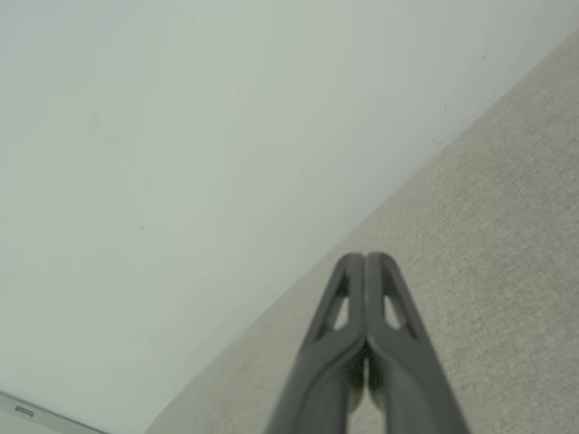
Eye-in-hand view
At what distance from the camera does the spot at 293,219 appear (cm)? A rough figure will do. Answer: approx. 68 cm
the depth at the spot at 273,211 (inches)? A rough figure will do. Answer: approx. 27 in
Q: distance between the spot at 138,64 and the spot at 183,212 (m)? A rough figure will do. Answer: approx. 0.20 m
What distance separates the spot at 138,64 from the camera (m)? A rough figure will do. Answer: approx. 0.59 m
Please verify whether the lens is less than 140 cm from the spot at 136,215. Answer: yes
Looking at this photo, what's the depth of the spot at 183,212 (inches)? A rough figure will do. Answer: approx. 28 in
